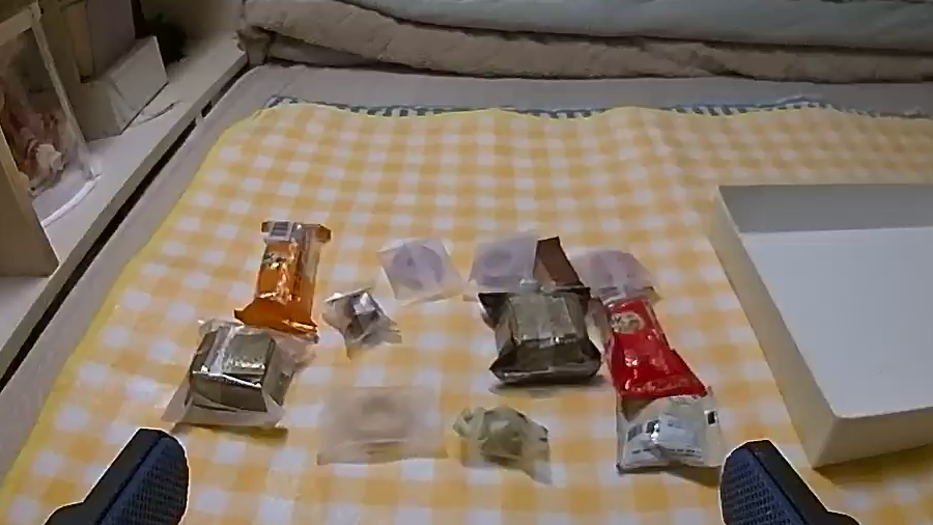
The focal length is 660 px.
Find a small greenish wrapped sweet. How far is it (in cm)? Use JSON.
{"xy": [501, 432], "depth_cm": 34.6}
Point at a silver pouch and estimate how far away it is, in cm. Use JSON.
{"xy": [670, 432], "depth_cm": 33.6}
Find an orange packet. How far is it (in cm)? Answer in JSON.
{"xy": [286, 281], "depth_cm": 44.3}
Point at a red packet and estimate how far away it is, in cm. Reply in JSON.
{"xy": [649, 357], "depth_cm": 37.0}
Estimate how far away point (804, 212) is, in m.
0.49
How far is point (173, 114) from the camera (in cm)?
75.0
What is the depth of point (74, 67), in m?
0.70
